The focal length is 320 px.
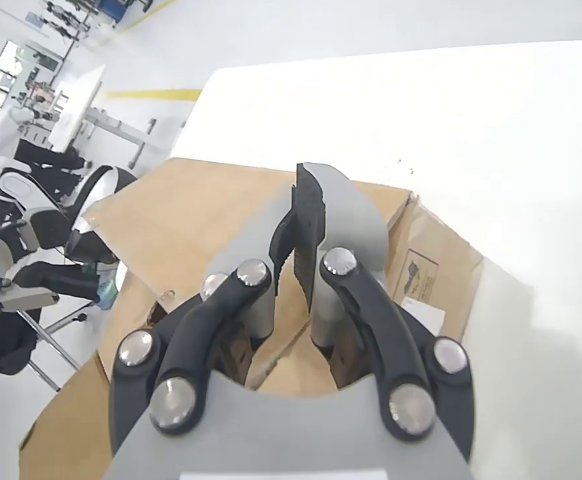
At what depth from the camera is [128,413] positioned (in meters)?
0.067

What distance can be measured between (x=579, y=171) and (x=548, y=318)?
12.0 centimetres

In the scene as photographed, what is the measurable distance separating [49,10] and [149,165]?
15.670 feet

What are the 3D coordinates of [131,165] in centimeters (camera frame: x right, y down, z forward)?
(-144.2, -64.5, 273.5)

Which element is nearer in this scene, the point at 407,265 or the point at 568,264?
the point at 407,265

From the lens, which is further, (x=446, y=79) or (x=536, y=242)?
(x=446, y=79)

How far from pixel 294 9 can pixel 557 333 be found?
2067 millimetres

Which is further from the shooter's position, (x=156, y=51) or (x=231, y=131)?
(x=156, y=51)

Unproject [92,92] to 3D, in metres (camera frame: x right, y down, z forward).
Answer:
(-1.198, -0.863, 1.751)

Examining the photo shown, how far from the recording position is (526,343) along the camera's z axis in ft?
0.799

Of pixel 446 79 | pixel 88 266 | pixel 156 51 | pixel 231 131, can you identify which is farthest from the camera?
pixel 156 51

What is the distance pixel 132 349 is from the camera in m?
0.074

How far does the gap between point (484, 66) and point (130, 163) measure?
3006mm

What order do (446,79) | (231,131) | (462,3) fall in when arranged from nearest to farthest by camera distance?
(446,79), (231,131), (462,3)

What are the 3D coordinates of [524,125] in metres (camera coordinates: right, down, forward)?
(0.214, -0.103, 0.267)

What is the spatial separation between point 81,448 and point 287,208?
0.309 m

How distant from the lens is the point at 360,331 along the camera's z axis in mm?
79

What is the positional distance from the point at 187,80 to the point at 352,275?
2.918 metres

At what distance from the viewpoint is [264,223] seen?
0.106 meters

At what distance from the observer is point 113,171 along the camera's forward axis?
7.260ft

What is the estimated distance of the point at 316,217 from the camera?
0.104 m

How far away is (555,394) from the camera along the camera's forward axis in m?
0.226

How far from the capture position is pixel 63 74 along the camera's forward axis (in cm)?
522.3
